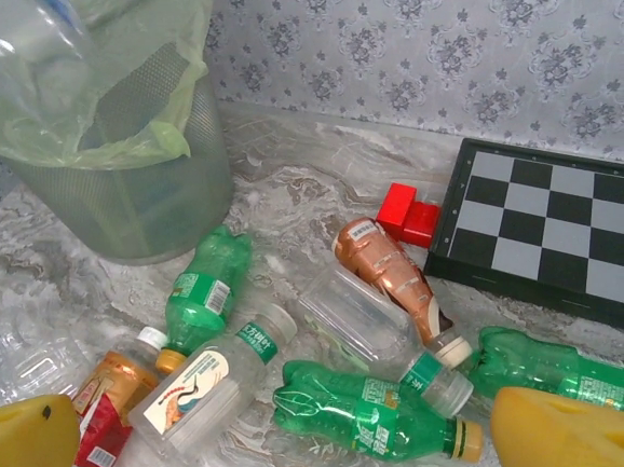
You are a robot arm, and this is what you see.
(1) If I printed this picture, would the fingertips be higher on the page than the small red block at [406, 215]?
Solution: No.
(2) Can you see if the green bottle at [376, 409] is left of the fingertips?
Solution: no
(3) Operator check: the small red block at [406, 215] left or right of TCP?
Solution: Hmm, right.
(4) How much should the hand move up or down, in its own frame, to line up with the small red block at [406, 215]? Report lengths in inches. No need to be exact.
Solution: Shift 4 inches down.
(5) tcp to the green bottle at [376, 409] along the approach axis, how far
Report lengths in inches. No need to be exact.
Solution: The green bottle at [376, 409] is 7 inches ahead.
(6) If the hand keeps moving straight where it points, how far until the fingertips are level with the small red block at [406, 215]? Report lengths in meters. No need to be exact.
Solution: Something like 0.37 meters.
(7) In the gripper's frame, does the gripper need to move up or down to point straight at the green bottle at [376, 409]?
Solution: It's down in the gripper's frame.
